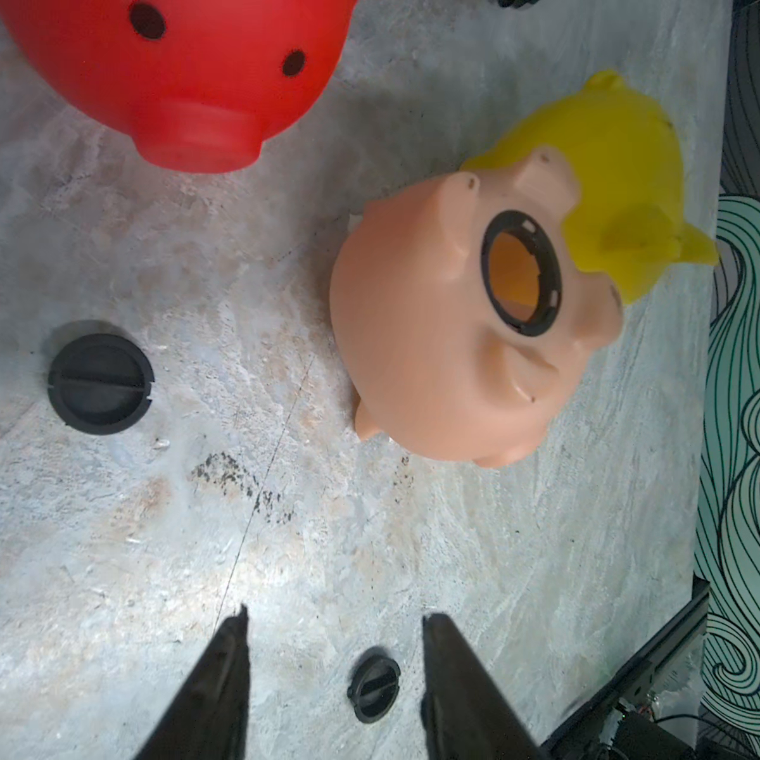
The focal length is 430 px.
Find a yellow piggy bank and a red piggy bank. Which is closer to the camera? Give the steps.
Yellow piggy bank: at (628, 233), depth ≈ 20.2 cm
Red piggy bank: at (197, 75), depth ≈ 10.7 cm
Depths: 10.7 < 20.2
Closer: red piggy bank
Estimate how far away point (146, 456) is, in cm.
17.8
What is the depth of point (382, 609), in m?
0.260
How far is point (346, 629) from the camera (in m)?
0.245
